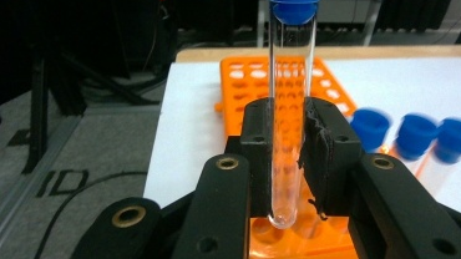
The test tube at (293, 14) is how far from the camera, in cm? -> 6.6 centimeters, roughly.
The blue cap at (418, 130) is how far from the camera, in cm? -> 12.4 centimeters, roughly.
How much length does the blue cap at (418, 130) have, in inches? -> Looks like 0.9 inches.
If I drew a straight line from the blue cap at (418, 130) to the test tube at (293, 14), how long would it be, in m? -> I'd say 0.092 meters.
